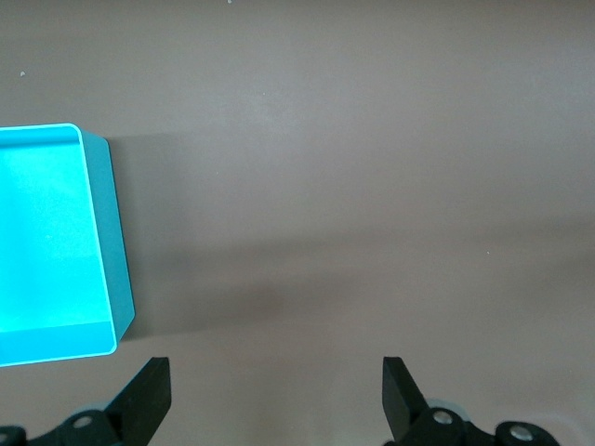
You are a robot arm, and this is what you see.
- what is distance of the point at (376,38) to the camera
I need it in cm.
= 56.5
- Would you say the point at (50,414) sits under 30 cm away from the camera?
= no
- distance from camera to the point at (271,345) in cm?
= 64.1
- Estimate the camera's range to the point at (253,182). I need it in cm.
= 58.8
